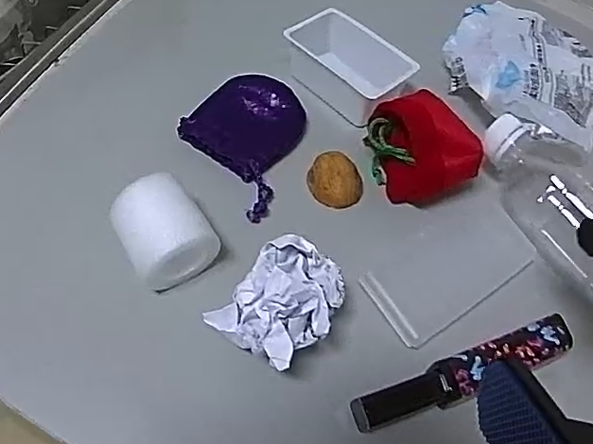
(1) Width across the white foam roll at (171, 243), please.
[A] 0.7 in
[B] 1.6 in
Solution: [B] 1.6 in
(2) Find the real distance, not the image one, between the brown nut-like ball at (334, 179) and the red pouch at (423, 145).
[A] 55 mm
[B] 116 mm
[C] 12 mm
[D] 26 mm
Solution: [A] 55 mm
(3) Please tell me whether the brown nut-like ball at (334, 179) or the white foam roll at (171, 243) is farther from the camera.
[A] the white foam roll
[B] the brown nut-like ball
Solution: [B] the brown nut-like ball
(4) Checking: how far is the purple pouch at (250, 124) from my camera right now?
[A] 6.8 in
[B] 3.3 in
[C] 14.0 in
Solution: [C] 14.0 in
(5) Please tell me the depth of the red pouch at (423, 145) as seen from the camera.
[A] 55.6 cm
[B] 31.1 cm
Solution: [B] 31.1 cm
